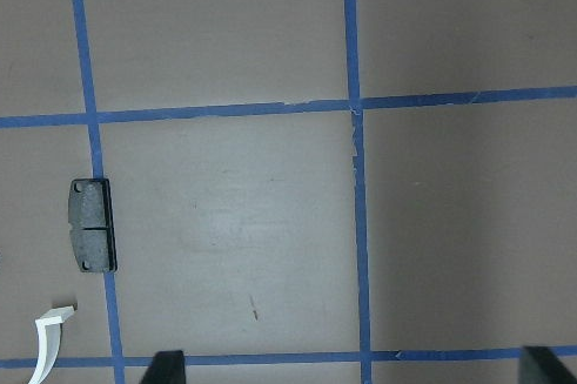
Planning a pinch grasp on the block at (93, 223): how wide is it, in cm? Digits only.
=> 4
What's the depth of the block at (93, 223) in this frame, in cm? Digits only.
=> 50
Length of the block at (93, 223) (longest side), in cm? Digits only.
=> 9
